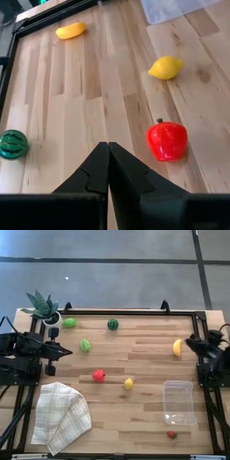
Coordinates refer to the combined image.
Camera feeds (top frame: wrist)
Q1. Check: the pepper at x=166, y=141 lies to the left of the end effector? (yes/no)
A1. No.

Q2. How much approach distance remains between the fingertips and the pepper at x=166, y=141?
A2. ~169 mm.

